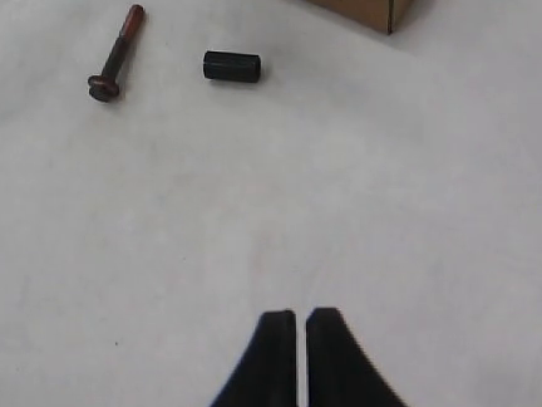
Between the bolt at pixel <116, 52> and the spot at pixel <161, 269>, what's the distance?

Around 13.9 cm, point to point.

i need the depth for the spot at pixel <161, 269>

Its depth is about 34.6 cm.

Report the depth value at the bolt at pixel <116, 52>.

Somewhere near 38.2 cm.

which of the spot at pixel <517, 259> and the spot at pixel <282, 52> does the camera see from farther away

The spot at pixel <282, 52>, by depth.

In this picture, how far from the camera is the spot at pixel <540, 269>?

Depth: 31.3 cm.

Give an estimate of the distance between the spot at pixel <540, 269> and the spot at pixel <512, 285>.

That's roughly 1.6 cm.

What is the distance between the camera and the spot at pixel <454, 288>?

31.7 cm from the camera.

How far away does the spot at pixel <512, 285> sit from the point where this was shot?

Around 31.3 cm.

